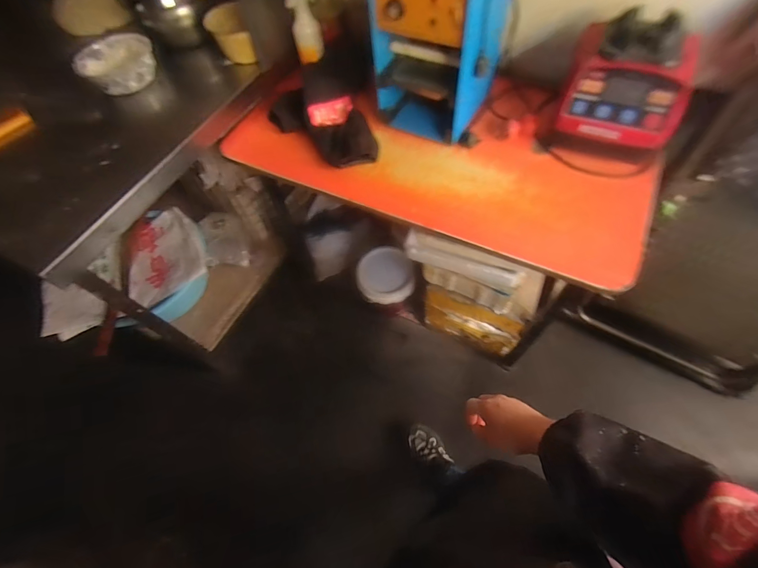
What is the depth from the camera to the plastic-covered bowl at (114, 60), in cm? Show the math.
Edge pixels: (71, 64), (156, 64)
Physical size parallel to the image plane ≈ 24.3 cm
Size in pixels = 156 − 71 = 85 px
Focal length ≈ 370 px
Depth = focal length × physical size ÷ size in pixels = 370 × 24.3 ÷ 85 = 105.8 cm
